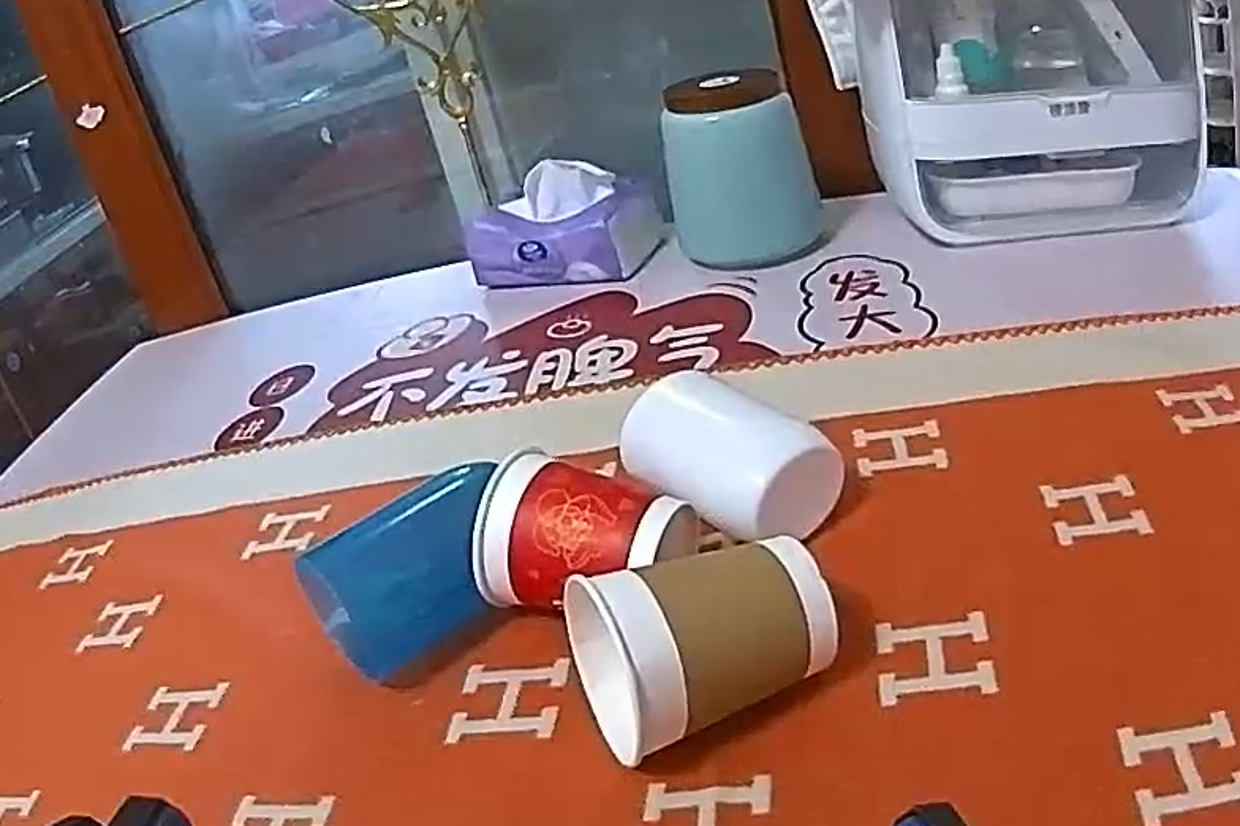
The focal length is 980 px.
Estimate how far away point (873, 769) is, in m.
0.325
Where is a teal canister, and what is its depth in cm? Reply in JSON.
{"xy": [737, 173], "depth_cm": 65.7}
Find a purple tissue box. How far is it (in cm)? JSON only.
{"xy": [597, 244], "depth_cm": 73.2}
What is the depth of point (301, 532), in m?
0.566
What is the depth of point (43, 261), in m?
1.120
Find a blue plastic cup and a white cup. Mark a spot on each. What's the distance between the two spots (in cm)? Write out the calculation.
Blue plastic cup: at (386, 586), depth ≈ 41.2 cm
White cup: at (755, 472), depth ≈ 40.6 cm
Offset across the image ≈ 16.3 cm
Depth offset = 41.2 − 40.6 = 0.6 cm
Straight-line distance = √(offset across the image² + depth offset²) = √(16.3² + 0.6²) = 16.3 cm
